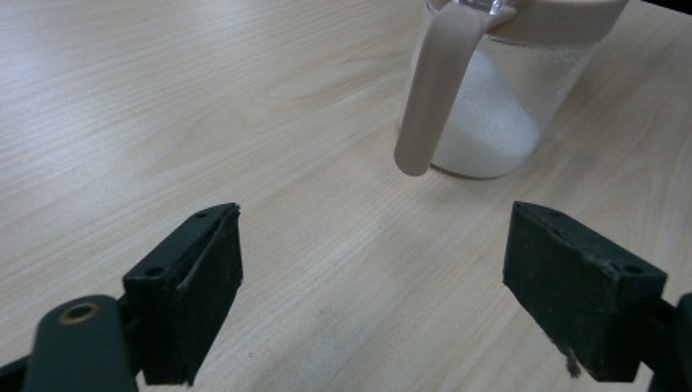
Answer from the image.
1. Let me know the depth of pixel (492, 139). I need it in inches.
6.7 in
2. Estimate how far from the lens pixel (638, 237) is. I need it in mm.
174 mm
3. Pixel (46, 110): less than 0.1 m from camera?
No
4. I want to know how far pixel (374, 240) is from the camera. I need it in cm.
16.2 cm
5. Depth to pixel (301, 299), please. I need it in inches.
5.5 in
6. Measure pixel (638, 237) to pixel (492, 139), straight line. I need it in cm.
8.8 cm
